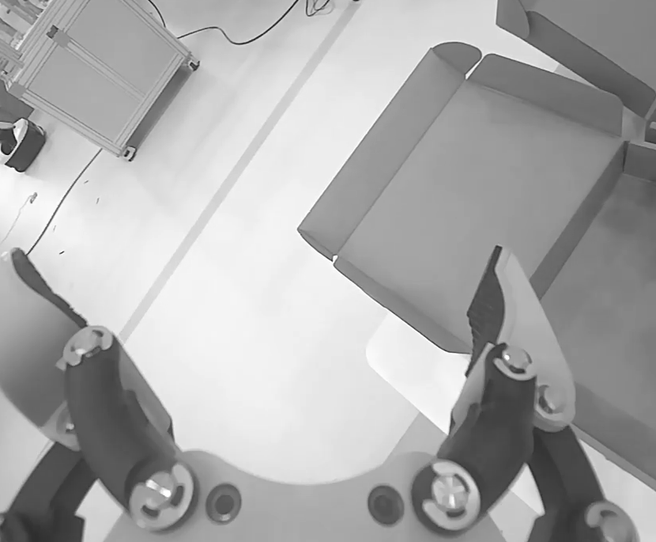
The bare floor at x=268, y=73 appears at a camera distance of 2.05 meters.
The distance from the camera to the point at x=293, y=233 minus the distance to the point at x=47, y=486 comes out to 1.46 meters.
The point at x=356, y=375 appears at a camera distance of 1.21 meters.
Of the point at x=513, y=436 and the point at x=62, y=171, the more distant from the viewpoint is the point at x=62, y=171.
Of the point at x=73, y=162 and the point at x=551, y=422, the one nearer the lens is the point at x=551, y=422.
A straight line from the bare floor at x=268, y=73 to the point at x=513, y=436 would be 2.32 meters long.
